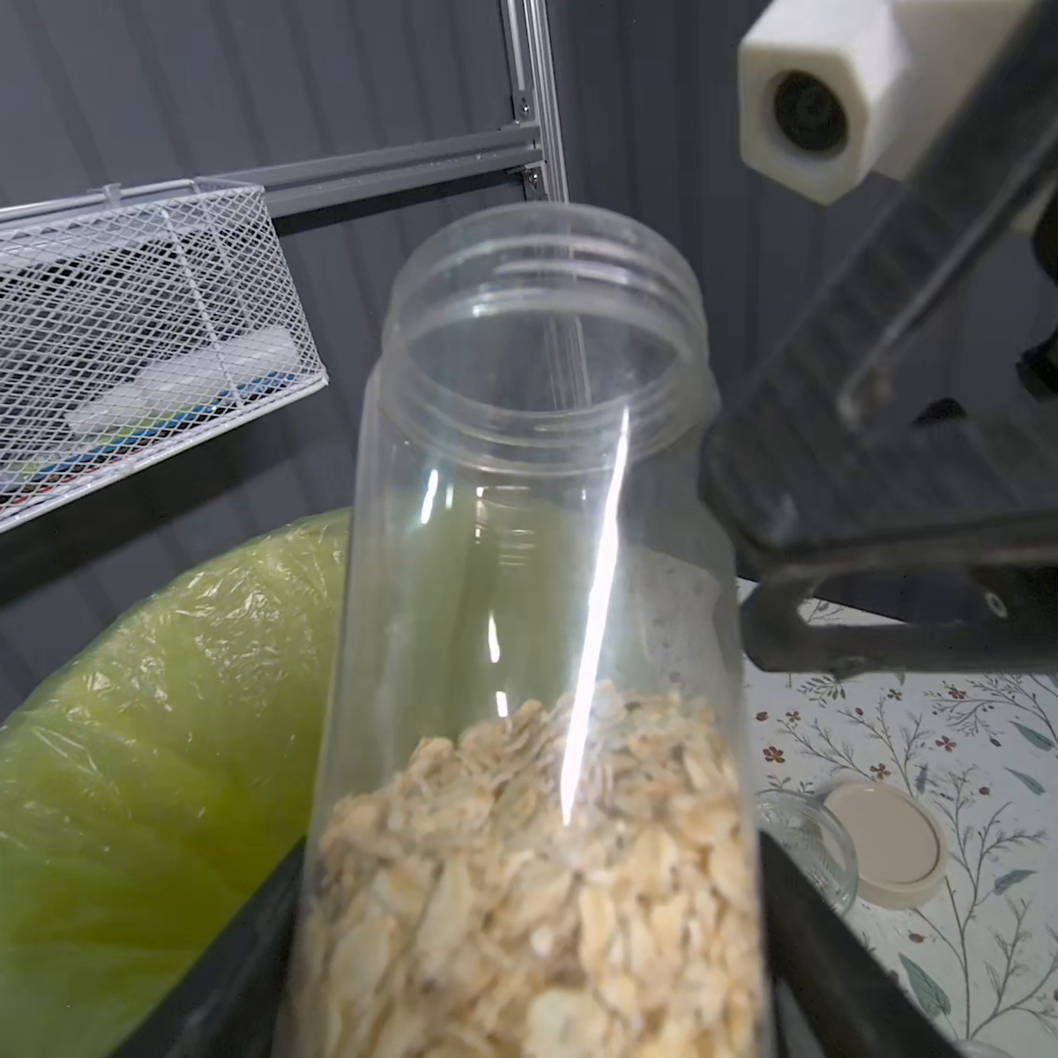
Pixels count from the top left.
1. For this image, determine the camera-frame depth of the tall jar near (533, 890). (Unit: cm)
6.4 centimetres.
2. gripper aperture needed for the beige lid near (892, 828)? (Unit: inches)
2.4 inches.
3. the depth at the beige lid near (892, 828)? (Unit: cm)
42.7 centimetres.
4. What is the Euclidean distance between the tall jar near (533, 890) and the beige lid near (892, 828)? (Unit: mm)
477 millimetres.
